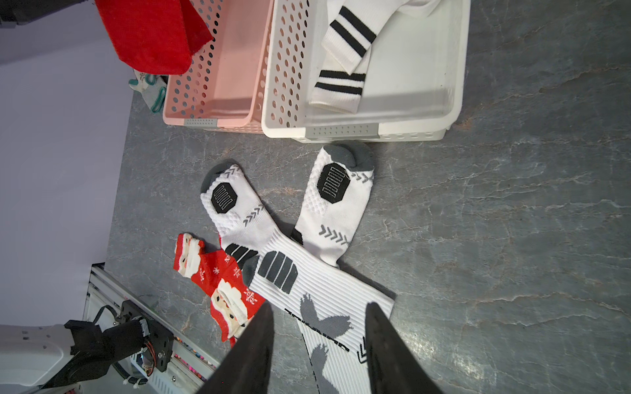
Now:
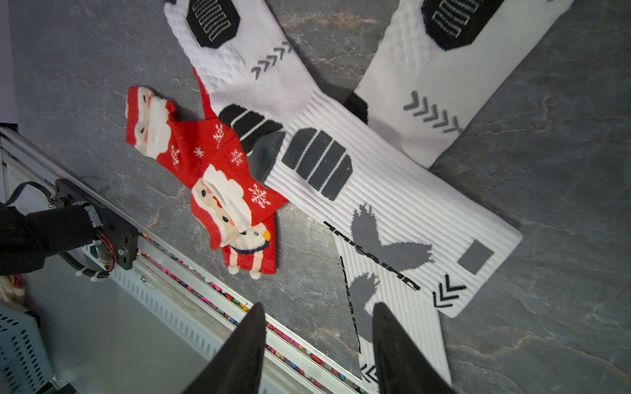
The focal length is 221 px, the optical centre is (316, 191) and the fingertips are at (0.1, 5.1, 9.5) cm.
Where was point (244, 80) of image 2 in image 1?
[239, 227]
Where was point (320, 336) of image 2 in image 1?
out of view
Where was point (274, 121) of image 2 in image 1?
[253, 250]
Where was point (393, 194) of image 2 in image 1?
[322, 285]
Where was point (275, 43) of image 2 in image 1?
[255, 205]
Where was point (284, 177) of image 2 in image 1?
[259, 283]
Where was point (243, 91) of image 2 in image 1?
[238, 234]
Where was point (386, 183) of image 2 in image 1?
[316, 279]
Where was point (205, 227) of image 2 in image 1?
[219, 324]
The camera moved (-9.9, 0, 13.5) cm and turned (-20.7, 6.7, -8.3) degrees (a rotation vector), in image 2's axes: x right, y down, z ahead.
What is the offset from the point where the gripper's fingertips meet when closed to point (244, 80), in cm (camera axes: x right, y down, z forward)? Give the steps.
In image 1: (239, 227)
Lens distortion: small, but non-square pixels can throw off triangulation
Estimated depth ≈ 20.1 cm
Right of the camera ≈ -6.6 cm
Down from the camera ≈ -9.4 cm
Offset = (right, down, depth) − fingertips = (-6.6, -9.4, 20.1) − (0.1, 5.1, 9.5) = (-6.7, -14.5, 10.6) cm
Between the fingers? no
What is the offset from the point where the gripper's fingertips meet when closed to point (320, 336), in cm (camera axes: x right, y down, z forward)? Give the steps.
In image 1: out of view, so can't triangulate
Estimated depth ≈ 24.2 cm
Right of the camera ≈ 0.4 cm
Down from the camera ≈ 14.8 cm
Offset = (right, down, depth) − fingertips = (0.4, 14.8, 24.2) − (0.1, 5.1, 9.5) = (0.3, 9.7, 14.7) cm
Between the fingers? no
